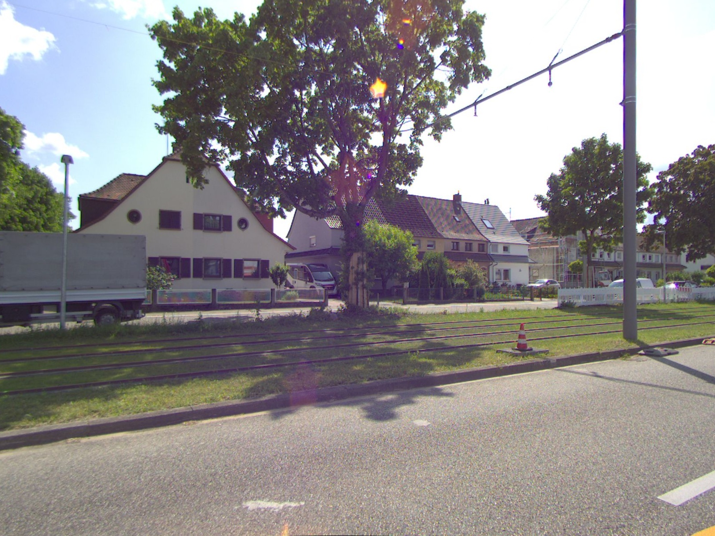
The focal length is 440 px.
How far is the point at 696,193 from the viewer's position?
116 ft

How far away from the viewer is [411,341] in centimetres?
1066

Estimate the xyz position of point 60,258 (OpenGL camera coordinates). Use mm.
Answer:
(-7809, 241, -11331)

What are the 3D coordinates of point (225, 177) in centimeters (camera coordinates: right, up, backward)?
(-871, 569, -2865)

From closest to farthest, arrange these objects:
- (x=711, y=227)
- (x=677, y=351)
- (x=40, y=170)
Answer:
(x=677, y=351), (x=711, y=227), (x=40, y=170)

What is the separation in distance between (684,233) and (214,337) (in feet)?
121

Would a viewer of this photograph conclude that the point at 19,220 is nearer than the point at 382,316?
No

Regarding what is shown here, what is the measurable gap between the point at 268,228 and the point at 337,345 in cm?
2136

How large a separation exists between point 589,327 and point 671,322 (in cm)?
377

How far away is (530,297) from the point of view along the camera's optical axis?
34.3m

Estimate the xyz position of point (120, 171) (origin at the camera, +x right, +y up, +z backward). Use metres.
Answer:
(-15.80, 6.17, -28.88)

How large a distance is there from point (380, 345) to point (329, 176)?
923 cm

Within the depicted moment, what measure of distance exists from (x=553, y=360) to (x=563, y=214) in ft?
64.2

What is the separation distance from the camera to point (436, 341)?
10573 mm

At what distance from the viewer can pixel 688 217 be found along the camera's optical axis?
1331 inches

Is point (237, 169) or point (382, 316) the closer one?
point (382, 316)

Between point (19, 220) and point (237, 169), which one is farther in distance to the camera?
point (19, 220)

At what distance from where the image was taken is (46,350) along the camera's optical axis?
883 cm

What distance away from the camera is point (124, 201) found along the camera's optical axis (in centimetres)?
2543

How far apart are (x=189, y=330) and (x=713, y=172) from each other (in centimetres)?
3914

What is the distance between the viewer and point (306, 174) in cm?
1873

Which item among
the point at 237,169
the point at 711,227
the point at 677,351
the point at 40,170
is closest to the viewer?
the point at 677,351

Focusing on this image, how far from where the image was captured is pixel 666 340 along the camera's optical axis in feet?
35.3
